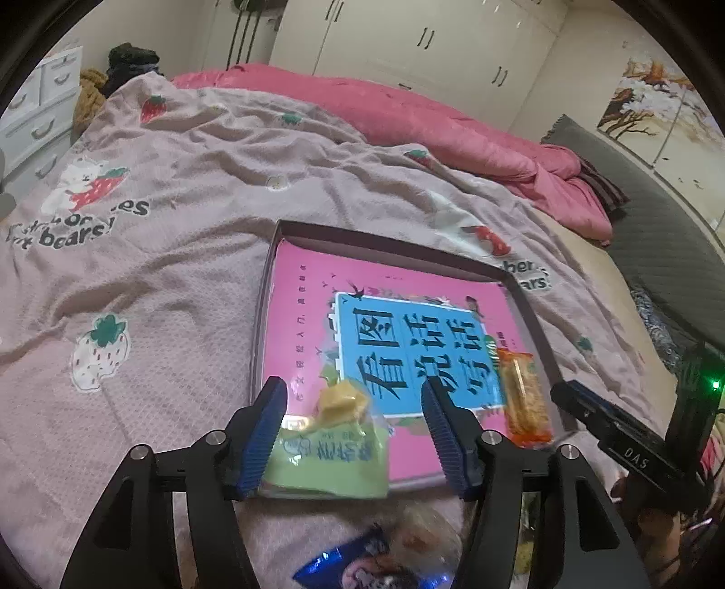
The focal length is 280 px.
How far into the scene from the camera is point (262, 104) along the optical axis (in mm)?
400

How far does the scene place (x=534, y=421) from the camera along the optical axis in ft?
0.656

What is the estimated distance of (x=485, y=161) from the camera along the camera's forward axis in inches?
26.45

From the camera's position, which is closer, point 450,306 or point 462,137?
point 450,306

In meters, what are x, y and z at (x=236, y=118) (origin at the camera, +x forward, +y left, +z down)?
(0.368, 0.208, -0.333)

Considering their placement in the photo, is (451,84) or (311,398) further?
(451,84)

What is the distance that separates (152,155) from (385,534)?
48.7 cm

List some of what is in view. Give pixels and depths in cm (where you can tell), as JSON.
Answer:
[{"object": "shallow box", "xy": [271, 253], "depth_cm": 22.4}, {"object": "blue wrapper", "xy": [362, 566]}, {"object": "green snack pack", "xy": [330, 448], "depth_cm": 14.8}, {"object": "pink quilt", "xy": [431, 118], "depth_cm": 62.1}]

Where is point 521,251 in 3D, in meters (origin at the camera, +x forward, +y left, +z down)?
(0.422, -0.288, -0.103)

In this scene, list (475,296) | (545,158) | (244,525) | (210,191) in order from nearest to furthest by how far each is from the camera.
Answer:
1. (244,525)
2. (210,191)
3. (475,296)
4. (545,158)

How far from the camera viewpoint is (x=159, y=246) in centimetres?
19.7

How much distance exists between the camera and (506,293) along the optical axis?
33.1 cm

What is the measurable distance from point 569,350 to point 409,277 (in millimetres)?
272

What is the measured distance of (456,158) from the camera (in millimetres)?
630

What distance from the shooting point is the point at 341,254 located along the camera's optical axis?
28.0 centimetres

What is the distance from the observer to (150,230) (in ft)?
0.668

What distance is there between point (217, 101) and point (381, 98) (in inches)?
18.00

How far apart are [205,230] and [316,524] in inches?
10.03
